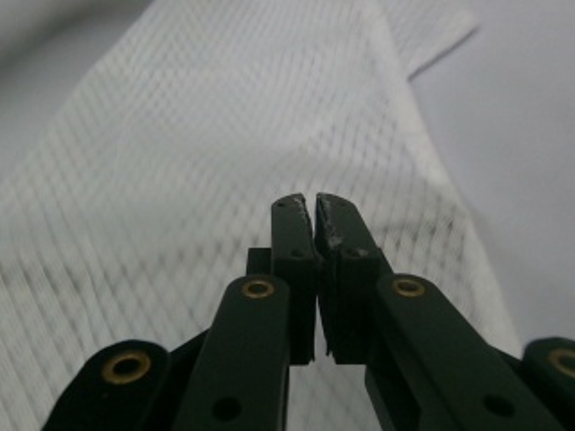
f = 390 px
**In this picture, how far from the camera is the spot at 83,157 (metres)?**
About 0.232m.

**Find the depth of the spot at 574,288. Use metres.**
About 0.135m.

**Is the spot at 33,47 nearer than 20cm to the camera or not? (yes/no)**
No.

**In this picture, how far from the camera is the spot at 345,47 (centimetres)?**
About 21.0cm.

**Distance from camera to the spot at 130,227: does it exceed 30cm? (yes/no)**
No.

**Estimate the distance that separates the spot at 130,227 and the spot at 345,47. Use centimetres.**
About 14.7cm.

